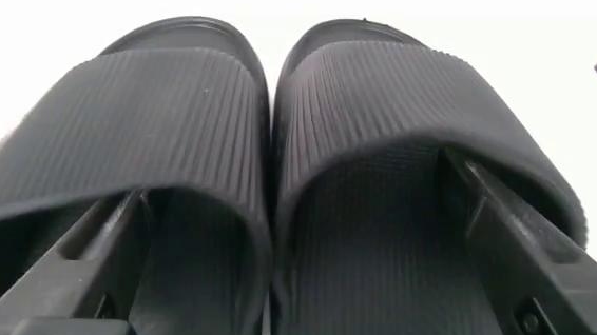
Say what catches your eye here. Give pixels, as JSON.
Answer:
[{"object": "black slippers", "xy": [264, 144]}]

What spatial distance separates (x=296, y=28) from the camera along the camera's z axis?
0.620ft

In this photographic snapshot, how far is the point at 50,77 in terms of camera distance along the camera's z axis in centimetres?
17.2

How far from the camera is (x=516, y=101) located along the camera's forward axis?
232mm

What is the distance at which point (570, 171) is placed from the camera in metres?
0.21

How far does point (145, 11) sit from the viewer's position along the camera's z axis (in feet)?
0.54

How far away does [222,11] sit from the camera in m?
0.17

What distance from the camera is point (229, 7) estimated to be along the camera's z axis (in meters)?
0.17
